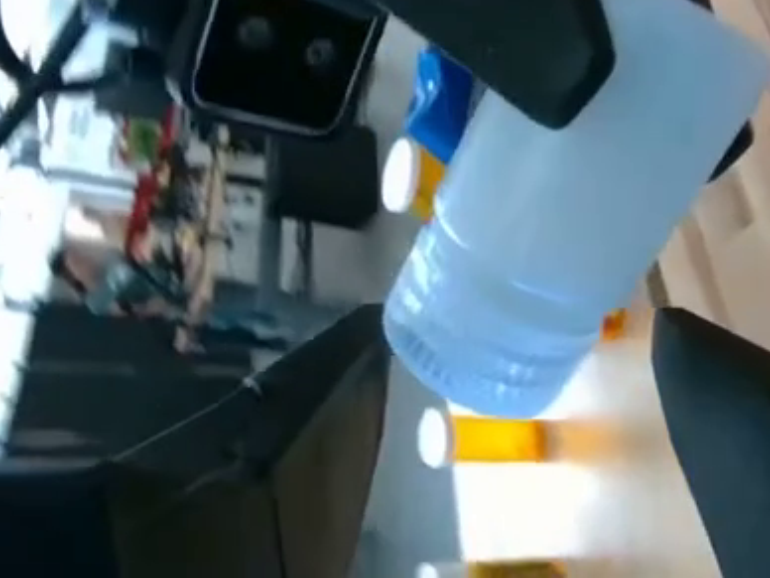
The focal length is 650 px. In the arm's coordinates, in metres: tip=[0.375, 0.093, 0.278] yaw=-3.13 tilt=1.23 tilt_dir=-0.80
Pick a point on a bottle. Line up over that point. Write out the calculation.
Bottle: at (536, 219)
Where the gripper would land: (535, 337)
Error right in the picture: about 0.015 m
Error up in the picture: about 0.015 m
Picture right, in the arm's axes = (cos(yaw), sin(yaw)) = (cos(-3.13), sin(-3.13)) = (-1.000, -0.012)
Picture up, in the arm's axes = (-sin(yaw), cos(yaw)) = (0.012, -1.000)
Move = error right * picture right + error up * picture up = 0.015 * (-1.000, -0.012) + 0.015 * (0.012, -1.000) = (-0.015, -0.015) m
New position = tip + move = (0.375, 0.093) + (-0.015, -0.015) = (0.360, 0.078) m
Distance to move = sqrt((-0.015)^2 + (-0.015)^2) = 0.021 m
Lined up before moving (within 0.02 m)? 0.021 >= 0.02, so no
